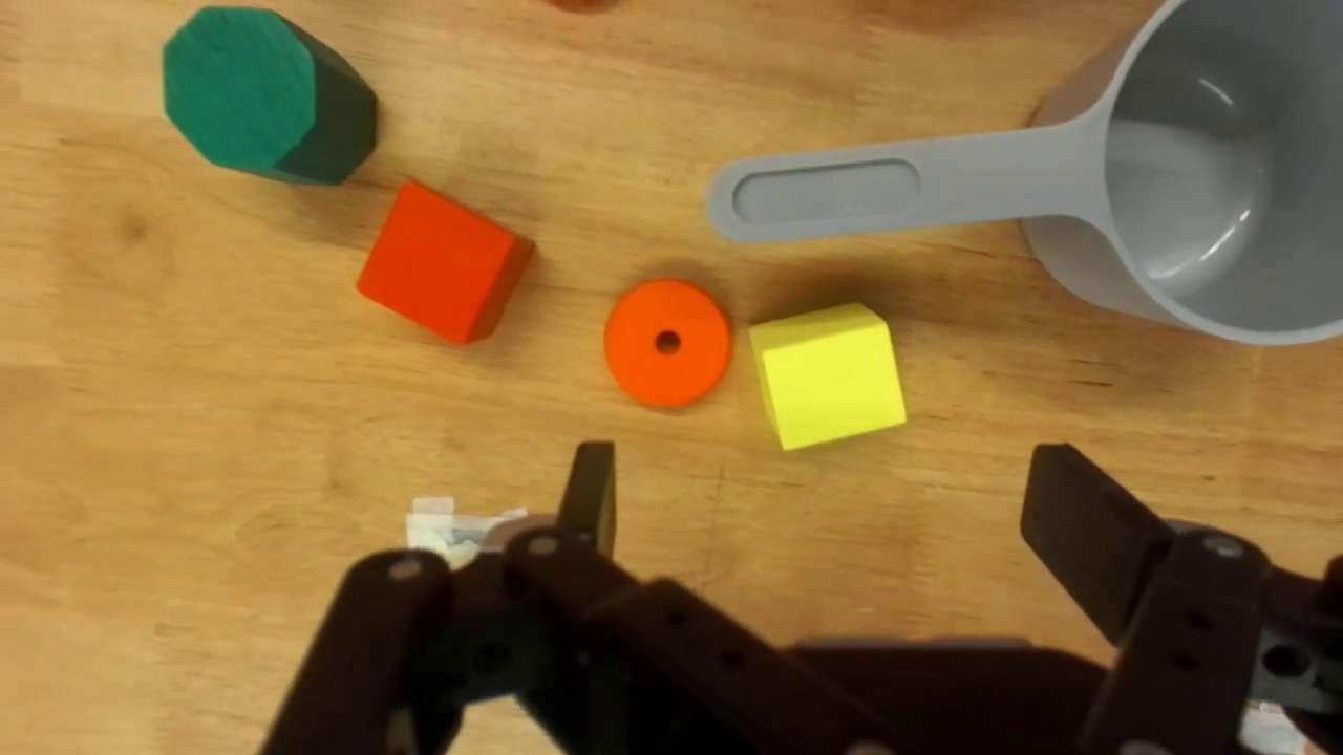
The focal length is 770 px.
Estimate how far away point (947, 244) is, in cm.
22.7
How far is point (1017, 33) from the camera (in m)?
0.22
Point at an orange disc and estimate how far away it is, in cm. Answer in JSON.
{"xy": [638, 351], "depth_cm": 22.0}
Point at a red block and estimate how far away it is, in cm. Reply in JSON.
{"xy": [434, 262], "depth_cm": 19.8}
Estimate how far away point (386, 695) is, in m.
0.09
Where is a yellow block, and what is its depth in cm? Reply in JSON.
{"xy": [833, 383], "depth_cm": 20.3}
